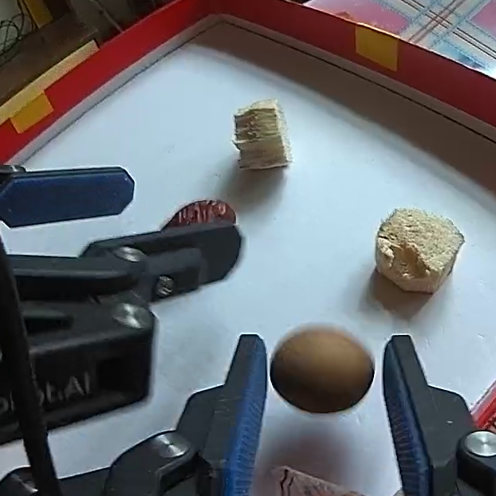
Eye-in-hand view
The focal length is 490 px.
Query: If this photo were printed on thin paper and viewed from the back against a light, which side would the smooth brown round fruit at (323, 369) be on, left or right?
a. left
b. right
Result: a. left
Query: Viewed in portrait after a clockwise quarter-turn, does the smooth brown round fruit at (323, 369) lie toward the bottom or top?
a. bottom
b. top
Result: a. bottom
